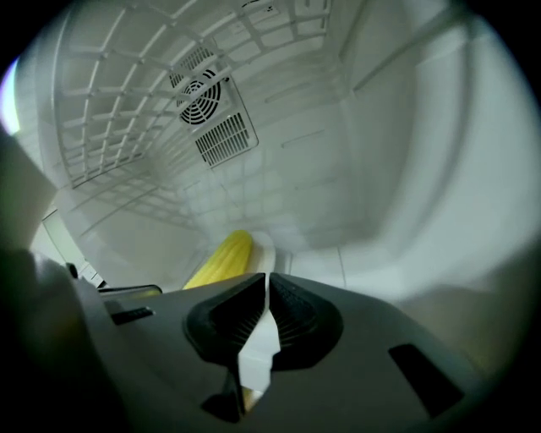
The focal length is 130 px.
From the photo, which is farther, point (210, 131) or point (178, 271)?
point (178, 271)

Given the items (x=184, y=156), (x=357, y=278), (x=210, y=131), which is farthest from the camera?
(x=184, y=156)

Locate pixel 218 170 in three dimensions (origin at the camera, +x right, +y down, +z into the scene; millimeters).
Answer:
(-83, -71, 190)

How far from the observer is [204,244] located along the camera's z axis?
28.8 centimetres

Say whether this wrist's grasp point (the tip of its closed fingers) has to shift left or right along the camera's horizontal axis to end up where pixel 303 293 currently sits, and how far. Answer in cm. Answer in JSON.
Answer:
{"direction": "right", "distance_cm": 2.8}

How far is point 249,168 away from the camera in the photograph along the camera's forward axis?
6.98 inches

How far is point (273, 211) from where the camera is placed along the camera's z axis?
0.202 meters

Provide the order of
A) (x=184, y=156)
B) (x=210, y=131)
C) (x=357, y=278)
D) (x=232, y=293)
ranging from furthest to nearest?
(x=184, y=156), (x=210, y=131), (x=357, y=278), (x=232, y=293)

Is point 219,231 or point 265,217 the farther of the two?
point 219,231

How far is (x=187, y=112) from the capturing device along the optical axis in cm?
12.6

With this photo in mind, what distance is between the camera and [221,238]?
0.879 ft

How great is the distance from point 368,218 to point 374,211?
0.041 feet

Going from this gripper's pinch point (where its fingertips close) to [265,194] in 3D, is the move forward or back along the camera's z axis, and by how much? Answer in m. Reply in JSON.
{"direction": "forward", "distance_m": 0.085}

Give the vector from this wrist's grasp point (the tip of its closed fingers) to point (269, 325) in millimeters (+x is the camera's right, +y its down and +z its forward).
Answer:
(6, 74, 13)

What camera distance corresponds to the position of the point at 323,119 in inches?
4.71

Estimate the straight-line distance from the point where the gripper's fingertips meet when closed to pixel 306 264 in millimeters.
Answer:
94

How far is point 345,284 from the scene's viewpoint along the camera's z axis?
12.7 centimetres

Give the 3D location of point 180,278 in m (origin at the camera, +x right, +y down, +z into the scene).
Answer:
(-0.185, 0.132, 0.215)

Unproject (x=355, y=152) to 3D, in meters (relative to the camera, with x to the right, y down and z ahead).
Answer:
(0.099, -0.072, 0.123)

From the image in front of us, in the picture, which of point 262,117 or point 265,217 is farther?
point 265,217

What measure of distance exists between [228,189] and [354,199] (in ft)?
0.620

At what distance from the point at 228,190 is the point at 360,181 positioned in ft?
0.635

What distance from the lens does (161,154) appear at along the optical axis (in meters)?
0.185

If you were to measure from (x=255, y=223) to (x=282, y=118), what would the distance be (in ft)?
0.543

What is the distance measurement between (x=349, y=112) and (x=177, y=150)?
0.264 meters

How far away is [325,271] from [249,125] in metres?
0.215

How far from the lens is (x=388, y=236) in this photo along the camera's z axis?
0.388ft
